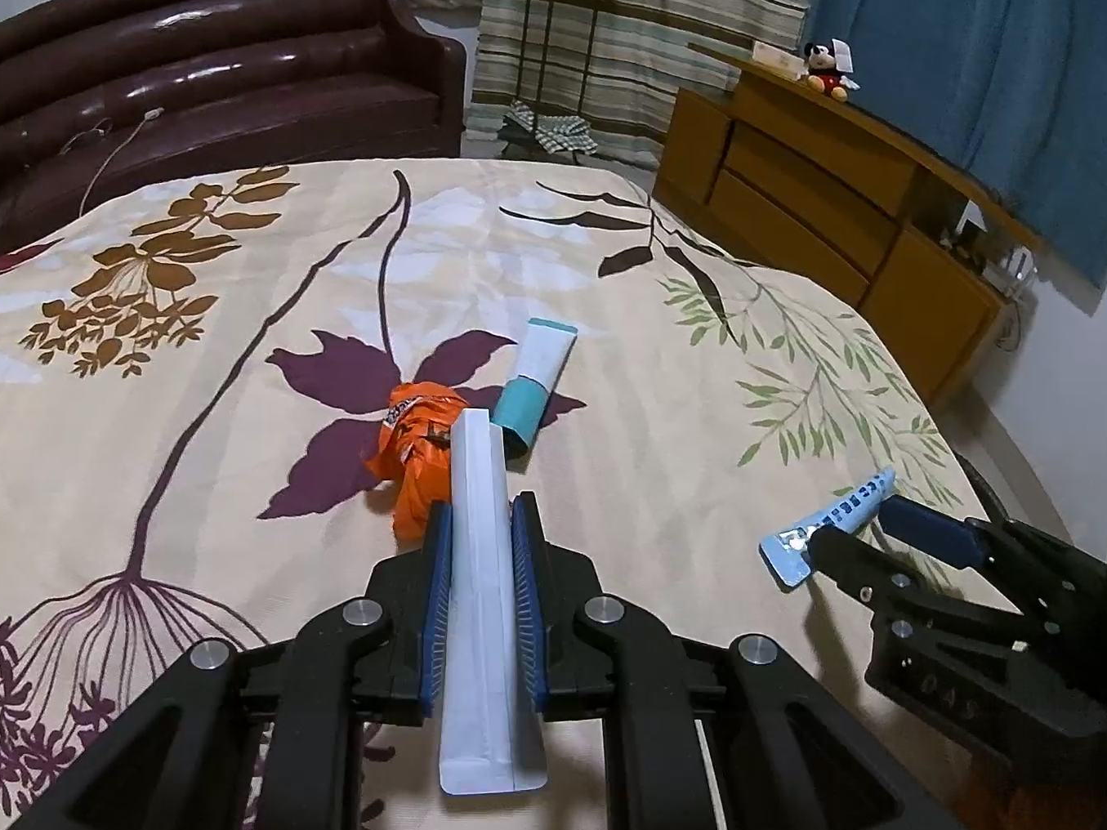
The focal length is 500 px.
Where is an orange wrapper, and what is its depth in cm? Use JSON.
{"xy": [412, 456], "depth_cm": 14.1}
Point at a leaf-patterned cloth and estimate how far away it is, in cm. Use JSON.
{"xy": [95, 485], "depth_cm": 15.1}
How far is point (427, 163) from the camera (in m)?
0.428
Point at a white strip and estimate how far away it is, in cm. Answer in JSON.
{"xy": [489, 751], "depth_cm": 7.6}
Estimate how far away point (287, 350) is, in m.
0.215
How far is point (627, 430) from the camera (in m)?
0.201
